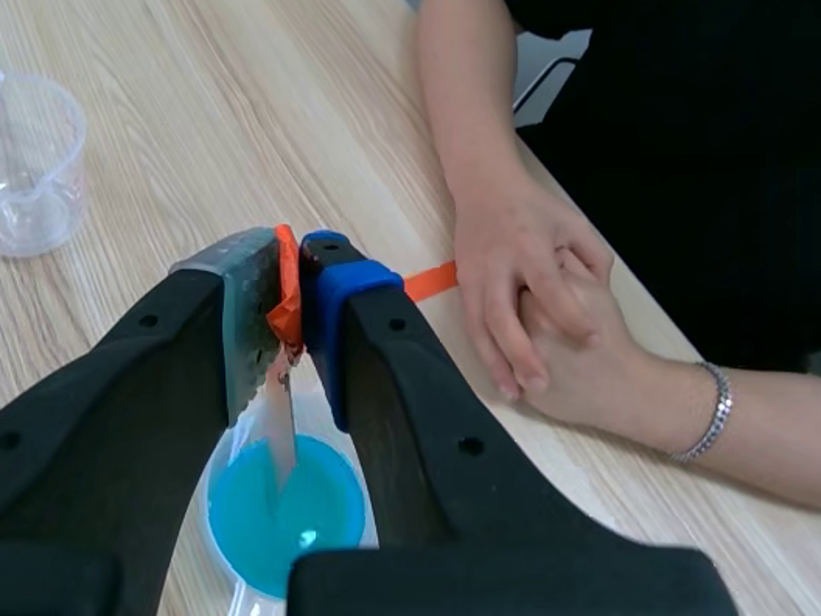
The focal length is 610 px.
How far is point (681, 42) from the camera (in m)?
0.468
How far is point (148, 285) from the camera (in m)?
0.404
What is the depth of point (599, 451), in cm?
40.4
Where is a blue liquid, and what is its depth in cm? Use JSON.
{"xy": [263, 529], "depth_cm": 32.2}
